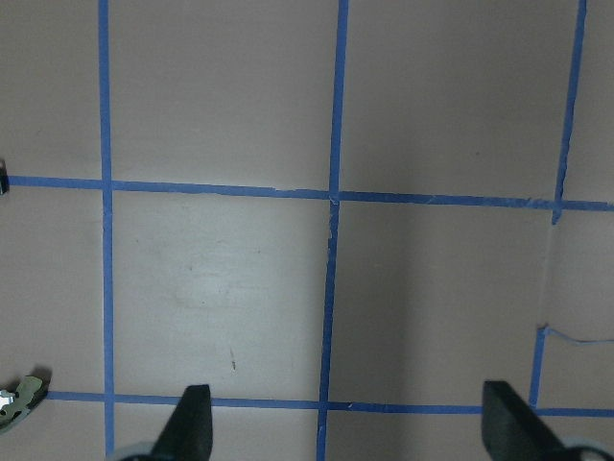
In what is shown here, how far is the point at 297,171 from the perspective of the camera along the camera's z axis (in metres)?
0.471

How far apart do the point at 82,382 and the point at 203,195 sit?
0.254 metres

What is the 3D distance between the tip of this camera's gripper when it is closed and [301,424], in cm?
38.7

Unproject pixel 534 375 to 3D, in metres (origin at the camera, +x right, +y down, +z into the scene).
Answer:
(0.258, 0.163, 0.508)

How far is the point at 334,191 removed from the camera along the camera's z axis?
0.475 meters

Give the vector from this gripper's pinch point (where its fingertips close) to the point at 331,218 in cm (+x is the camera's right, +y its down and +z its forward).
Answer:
(1.1, -7.2, 31.9)

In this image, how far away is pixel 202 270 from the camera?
1.587ft

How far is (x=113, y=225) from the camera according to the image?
475 millimetres

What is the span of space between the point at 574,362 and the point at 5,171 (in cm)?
65.8

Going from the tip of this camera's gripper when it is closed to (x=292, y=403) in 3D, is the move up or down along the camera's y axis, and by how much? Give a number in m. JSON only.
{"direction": "down", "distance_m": 0.138}

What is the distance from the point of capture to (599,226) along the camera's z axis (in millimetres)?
486

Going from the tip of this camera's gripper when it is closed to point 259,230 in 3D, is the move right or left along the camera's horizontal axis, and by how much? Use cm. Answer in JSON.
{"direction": "left", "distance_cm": 6.6}

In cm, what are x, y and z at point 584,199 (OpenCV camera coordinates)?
(29.9, -3.6, 48.2)

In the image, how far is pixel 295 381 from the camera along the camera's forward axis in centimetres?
50.3

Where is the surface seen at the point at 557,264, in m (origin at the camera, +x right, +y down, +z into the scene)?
(0.274, 0.036, 0.491)

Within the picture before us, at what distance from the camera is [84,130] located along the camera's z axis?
18.13 inches

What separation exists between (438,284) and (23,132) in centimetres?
46.9

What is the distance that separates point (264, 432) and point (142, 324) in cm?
18.6

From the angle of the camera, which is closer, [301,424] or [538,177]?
[538,177]

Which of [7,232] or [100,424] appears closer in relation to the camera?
[7,232]

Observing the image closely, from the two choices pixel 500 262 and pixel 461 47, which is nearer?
pixel 461 47

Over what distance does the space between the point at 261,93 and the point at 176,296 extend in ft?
0.772

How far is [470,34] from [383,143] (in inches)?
5.54

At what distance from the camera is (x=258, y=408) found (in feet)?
1.664

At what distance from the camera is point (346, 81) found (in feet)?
1.507
